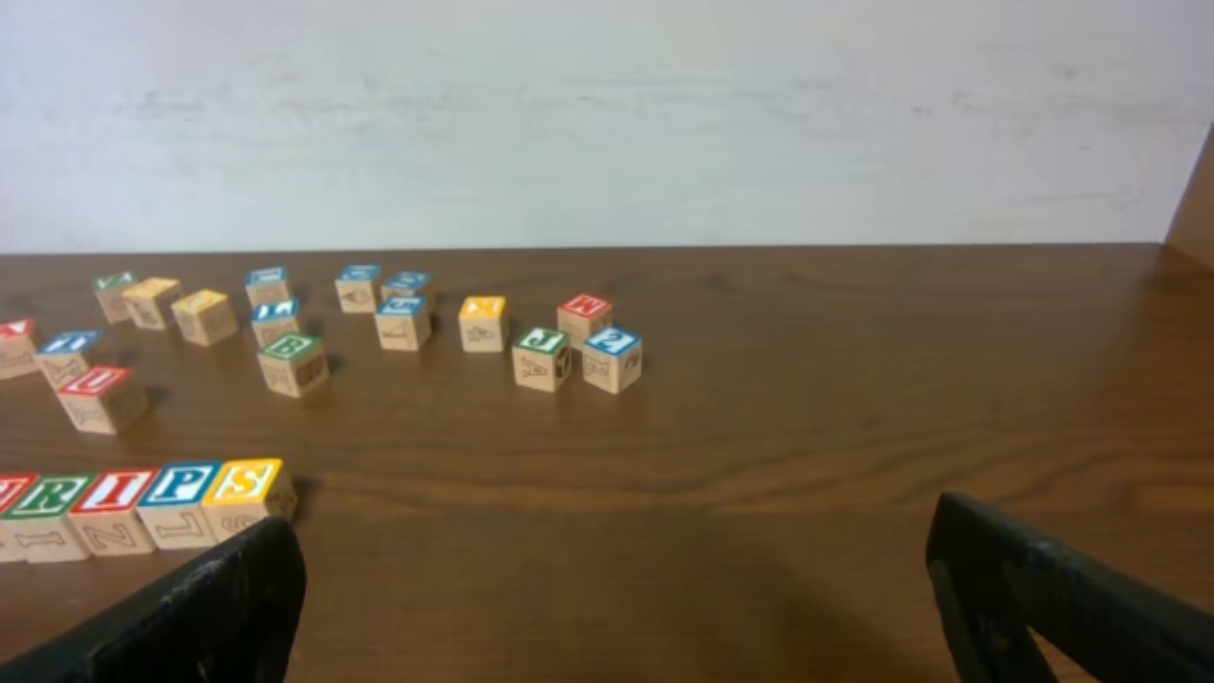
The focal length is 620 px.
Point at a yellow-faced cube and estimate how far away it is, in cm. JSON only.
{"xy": [482, 313], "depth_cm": 44.3}
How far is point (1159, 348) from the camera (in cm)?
44.8
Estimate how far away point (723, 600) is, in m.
0.275
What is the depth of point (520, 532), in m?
0.311
